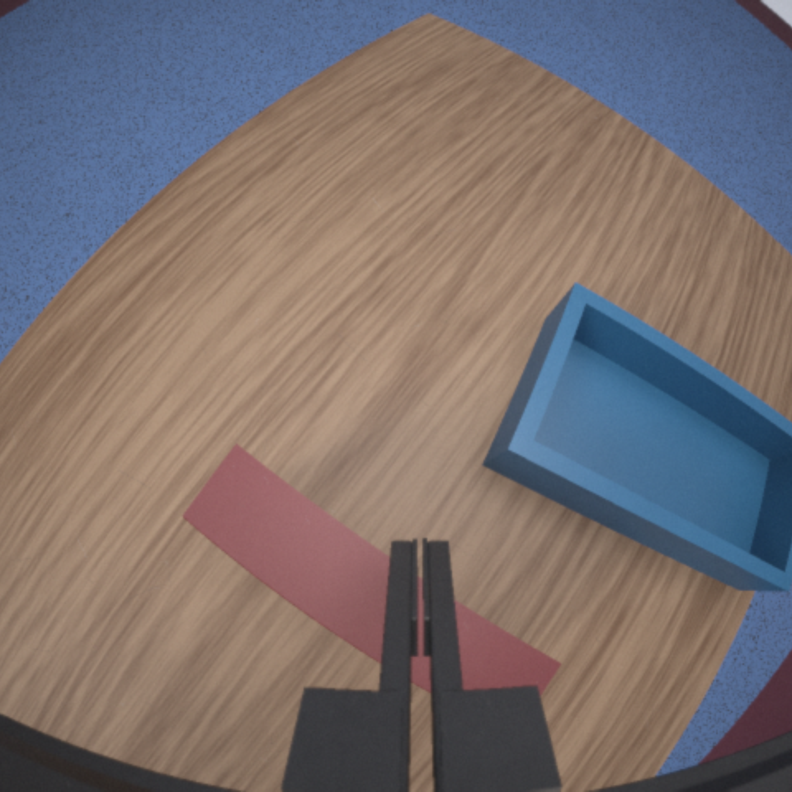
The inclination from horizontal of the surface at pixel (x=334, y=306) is 0°.
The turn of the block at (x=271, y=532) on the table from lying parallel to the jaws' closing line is 35°.
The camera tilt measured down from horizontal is 72°.
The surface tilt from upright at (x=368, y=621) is 90°.
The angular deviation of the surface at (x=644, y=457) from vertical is 90°.
